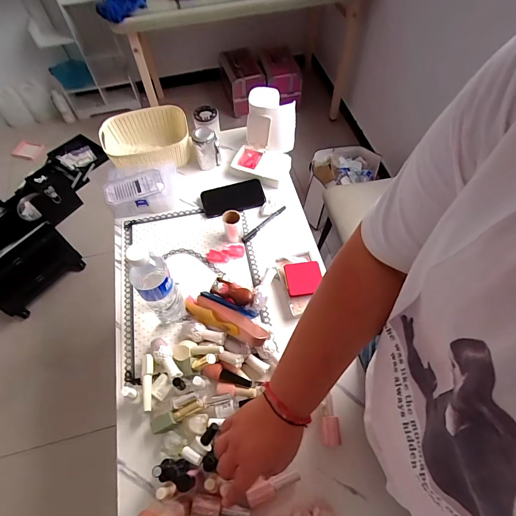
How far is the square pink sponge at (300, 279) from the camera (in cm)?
68.7
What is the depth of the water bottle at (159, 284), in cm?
59.3
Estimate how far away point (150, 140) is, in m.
0.825
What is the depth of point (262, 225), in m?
0.783
